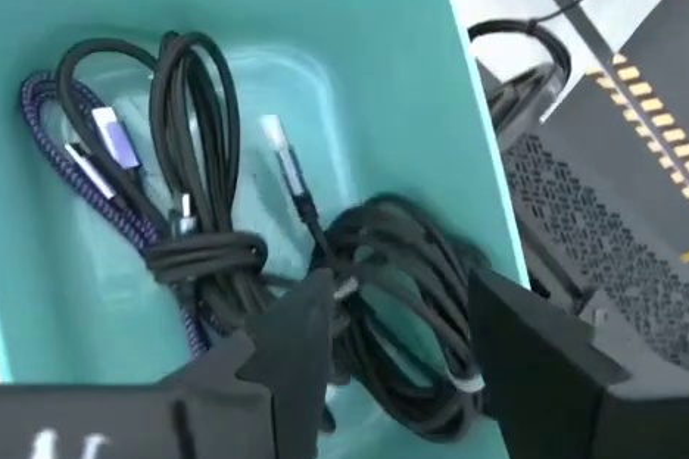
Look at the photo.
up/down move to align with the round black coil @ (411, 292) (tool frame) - down 0.9 inches
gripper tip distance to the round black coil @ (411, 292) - 1.8 inches
